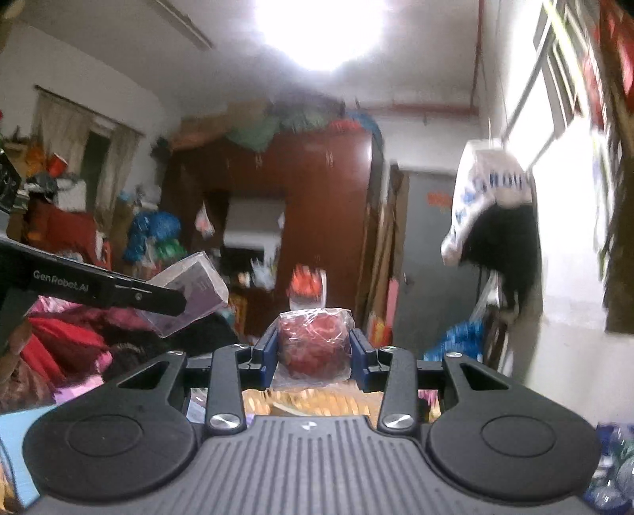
I need to know: is the point at (152,219) over 6 meters from the camera? (Y/N) -> N
Please tell me whether the point at (256,67) or the point at (94,328) is farther from the camera. -> point at (256,67)
What distance is the point at (127,483) from the camera at? (Unit: meters) -> 0.03
In this photo, does the point at (261,114) lie less than 6.6 meters from the point the shot was taken from? (Y/N) -> Y
Checking: how far is the point at (346,50) from my camera right now? (Unit: meters) -> 2.42
how far away is the point at (469,71) from the camera in this shot
(Unit: meters) -> 2.25
I'm wondering how far the point at (469,71) is from the point at (261,114). (Unit: meters) -> 2.35
If you stretched a string from the point at (94,328) straight to the point at (346,50), how long would it be? (Unit: meters) -> 3.13
